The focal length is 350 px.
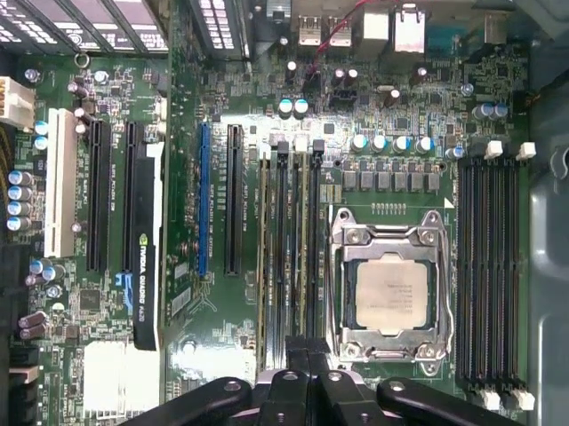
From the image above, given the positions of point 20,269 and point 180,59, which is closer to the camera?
point 180,59

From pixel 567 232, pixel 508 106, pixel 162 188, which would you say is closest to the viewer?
pixel 162 188

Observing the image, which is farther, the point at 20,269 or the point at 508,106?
the point at 508,106

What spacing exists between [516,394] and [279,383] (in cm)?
17.5

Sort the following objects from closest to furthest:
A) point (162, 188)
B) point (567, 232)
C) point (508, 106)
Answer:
1. point (162, 188)
2. point (567, 232)
3. point (508, 106)

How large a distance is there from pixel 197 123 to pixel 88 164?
7.3 centimetres

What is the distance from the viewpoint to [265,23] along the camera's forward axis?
0.206 meters

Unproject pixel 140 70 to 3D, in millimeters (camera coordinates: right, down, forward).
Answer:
(-89, -92, 217)

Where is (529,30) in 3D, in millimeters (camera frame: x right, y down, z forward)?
(150, -115, 212)

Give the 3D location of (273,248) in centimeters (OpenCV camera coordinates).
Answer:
(-0.6, 1.9, 21.5)

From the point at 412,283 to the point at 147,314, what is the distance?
149mm

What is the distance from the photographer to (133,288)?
0.146 metres

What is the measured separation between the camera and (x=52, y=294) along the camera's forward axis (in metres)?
0.210

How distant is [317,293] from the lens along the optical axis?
0.216 meters

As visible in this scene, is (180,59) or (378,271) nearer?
(180,59)

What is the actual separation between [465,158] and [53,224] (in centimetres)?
24.4

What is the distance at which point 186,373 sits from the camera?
213mm

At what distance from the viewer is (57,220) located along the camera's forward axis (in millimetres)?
198

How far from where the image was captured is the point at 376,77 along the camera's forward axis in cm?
22.1

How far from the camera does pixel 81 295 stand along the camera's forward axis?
0.211 meters

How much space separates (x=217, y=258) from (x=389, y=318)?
11.0cm

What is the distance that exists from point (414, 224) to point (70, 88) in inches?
8.70

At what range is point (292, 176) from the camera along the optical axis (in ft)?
0.705
